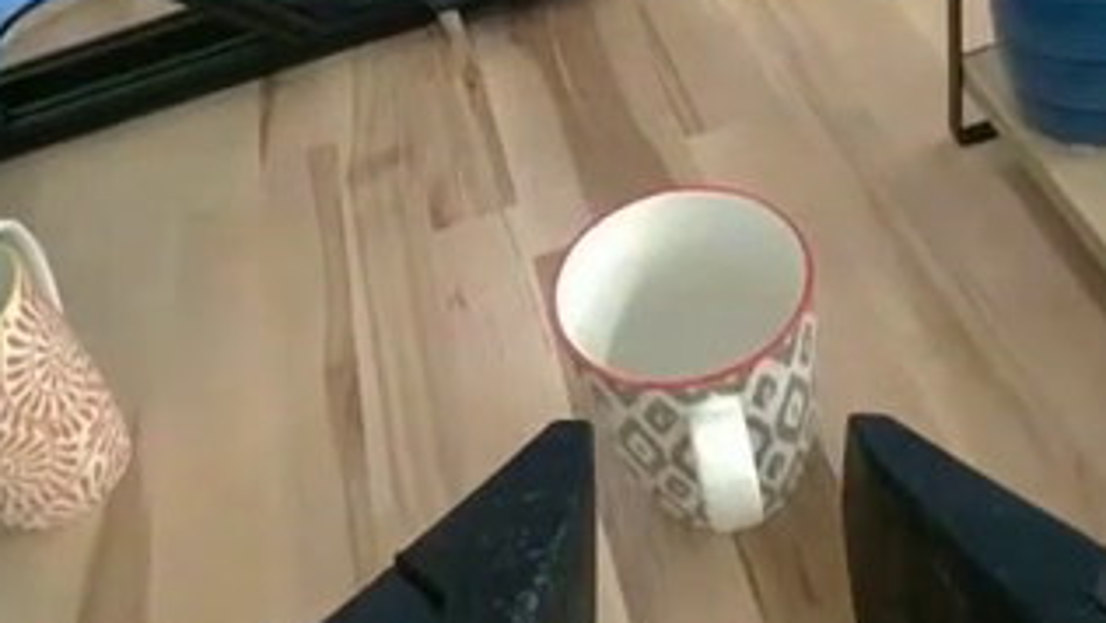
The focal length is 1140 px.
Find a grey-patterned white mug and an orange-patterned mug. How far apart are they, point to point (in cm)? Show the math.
Grey-patterned white mug: at (684, 285), depth: about 39.9 cm
Orange-patterned mug: at (15, 442), depth: about 43.6 cm
Offset in the image plane: about 26.3 cm
Depth offset = 43.6 - 39.9 = 3.7 cm
Total distance = sqrt(offset in the image plane^2 + depth offset^2) = sqrt(26.3^2 + 3.7^2) = 26.6 cm
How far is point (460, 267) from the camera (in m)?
0.539
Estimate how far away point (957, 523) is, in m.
0.081
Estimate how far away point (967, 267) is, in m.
0.474
